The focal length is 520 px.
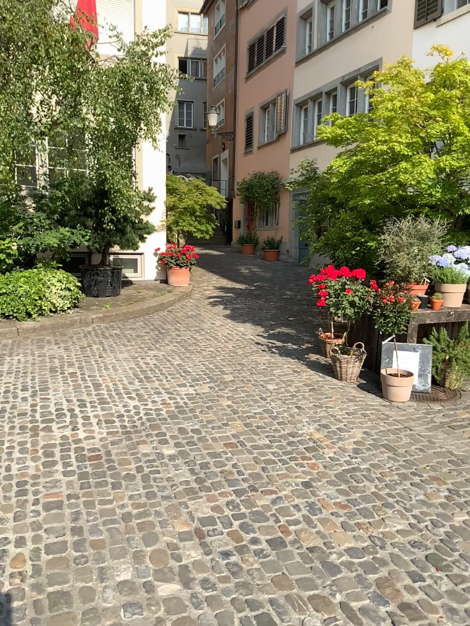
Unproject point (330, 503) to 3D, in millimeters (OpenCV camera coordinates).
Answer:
(518, 1056, 2855)

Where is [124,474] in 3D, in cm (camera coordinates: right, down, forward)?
(-65, 96, 305)

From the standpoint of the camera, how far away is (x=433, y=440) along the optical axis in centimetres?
376

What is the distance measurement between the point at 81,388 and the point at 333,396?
2.22 m

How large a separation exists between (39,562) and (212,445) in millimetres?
1449

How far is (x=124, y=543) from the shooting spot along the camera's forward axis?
2422 mm

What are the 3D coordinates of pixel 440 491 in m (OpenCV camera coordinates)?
(1.20, 1.06, 3.06)

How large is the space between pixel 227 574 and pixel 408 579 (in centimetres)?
79

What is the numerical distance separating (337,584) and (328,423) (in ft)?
5.99

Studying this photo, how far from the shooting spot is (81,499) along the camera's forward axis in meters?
2.77

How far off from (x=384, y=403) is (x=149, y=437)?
82.6 inches

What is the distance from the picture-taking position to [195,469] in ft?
10.4

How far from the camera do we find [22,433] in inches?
140

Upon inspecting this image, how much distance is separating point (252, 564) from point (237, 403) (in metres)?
2.07

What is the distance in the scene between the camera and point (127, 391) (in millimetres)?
4504

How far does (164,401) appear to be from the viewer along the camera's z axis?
4316 millimetres

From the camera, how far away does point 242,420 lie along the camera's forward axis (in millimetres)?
3977

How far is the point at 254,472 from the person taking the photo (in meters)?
3.17
